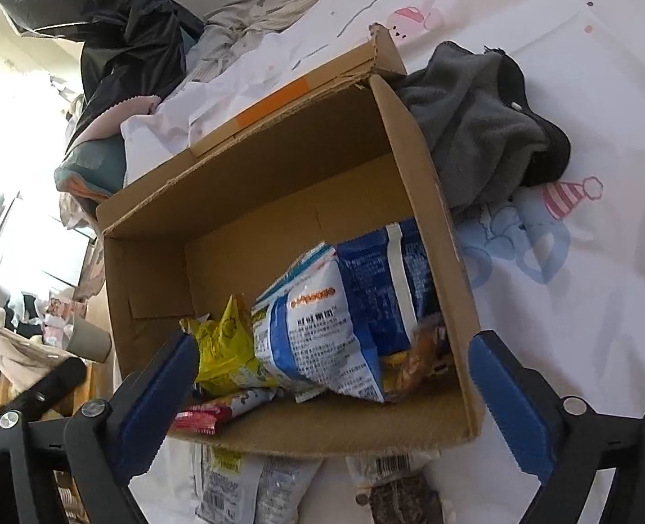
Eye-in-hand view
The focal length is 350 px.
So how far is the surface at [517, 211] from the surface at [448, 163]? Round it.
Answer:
7 centimeters
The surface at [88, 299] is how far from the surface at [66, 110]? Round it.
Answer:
178 centimeters
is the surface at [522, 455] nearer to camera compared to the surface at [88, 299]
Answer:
Yes
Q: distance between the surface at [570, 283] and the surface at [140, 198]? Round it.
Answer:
39 centimeters
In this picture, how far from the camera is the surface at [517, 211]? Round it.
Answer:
23 centimeters
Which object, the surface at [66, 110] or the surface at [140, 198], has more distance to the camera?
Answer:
The surface at [66, 110]
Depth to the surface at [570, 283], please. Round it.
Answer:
19 centimeters
